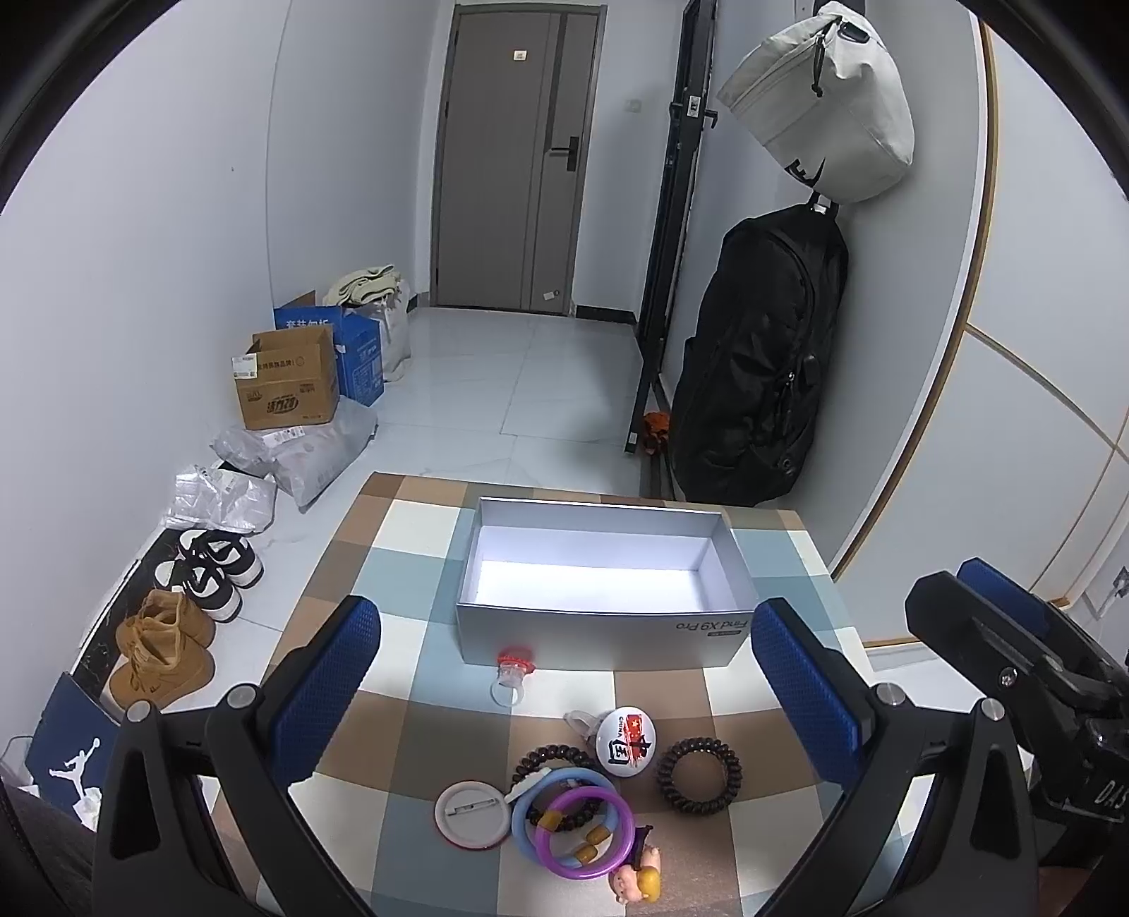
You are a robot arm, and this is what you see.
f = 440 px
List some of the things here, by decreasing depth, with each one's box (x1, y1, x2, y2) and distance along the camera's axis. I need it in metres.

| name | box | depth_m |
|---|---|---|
| white bag | [323, 265, 411, 382] | 1.255 |
| brown cardboard box | [232, 325, 339, 430] | 0.904 |
| white bag | [212, 397, 376, 510] | 0.902 |
| white bag | [162, 466, 277, 535] | 0.758 |
| black white sneaker | [179, 529, 263, 588] | 0.682 |
| black backpack | [670, 194, 848, 506] | 0.517 |
| silver gray box | [457, 497, 755, 671] | 0.317 |
| black beaded bracelet | [657, 738, 742, 815] | 0.211 |
| round pin badge | [596, 707, 656, 777] | 0.209 |
| black beaded bracelet | [511, 745, 602, 832] | 0.203 |
| round pin badge | [435, 781, 511, 850] | 0.175 |
| light blue ring | [511, 767, 619, 868] | 0.163 |
| purple ring | [534, 786, 634, 880] | 0.156 |

